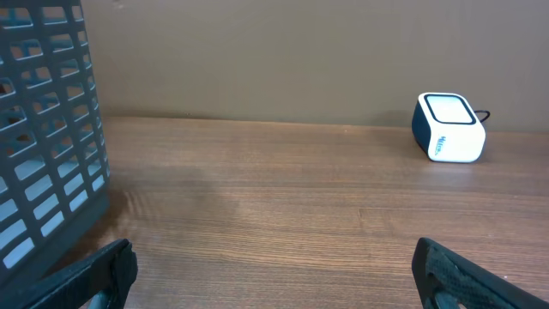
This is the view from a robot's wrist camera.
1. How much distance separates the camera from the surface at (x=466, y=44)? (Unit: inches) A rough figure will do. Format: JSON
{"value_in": 21}
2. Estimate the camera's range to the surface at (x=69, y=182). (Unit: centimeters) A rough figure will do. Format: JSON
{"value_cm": 30}
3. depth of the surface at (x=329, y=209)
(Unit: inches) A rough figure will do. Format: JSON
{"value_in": 15}
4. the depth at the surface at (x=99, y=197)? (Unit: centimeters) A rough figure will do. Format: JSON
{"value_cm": 34}
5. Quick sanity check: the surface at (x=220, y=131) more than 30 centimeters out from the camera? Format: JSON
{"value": true}
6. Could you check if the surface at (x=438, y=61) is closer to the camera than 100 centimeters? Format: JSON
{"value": true}
